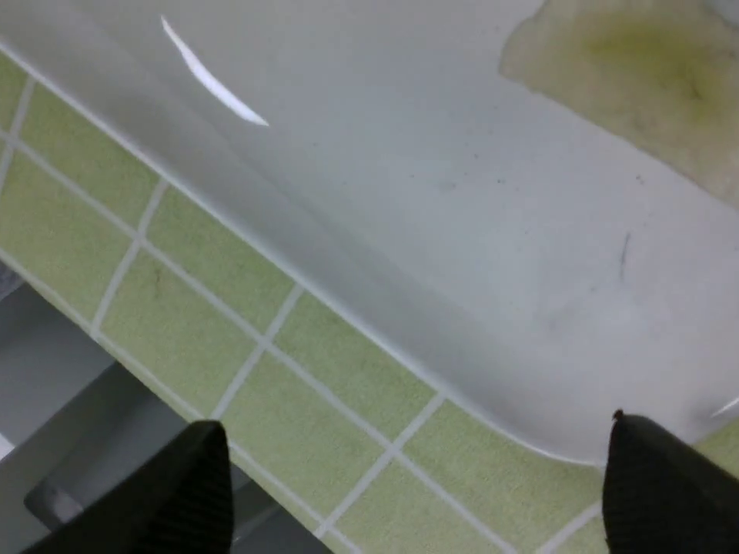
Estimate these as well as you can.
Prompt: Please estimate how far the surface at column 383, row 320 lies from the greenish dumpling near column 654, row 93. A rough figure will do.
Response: 3 inches

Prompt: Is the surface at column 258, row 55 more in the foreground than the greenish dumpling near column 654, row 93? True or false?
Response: false

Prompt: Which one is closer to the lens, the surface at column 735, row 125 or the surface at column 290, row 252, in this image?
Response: the surface at column 735, row 125

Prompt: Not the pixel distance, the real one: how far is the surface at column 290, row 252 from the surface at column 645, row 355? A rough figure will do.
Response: 3 inches

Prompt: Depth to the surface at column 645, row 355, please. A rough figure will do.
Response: 6 inches

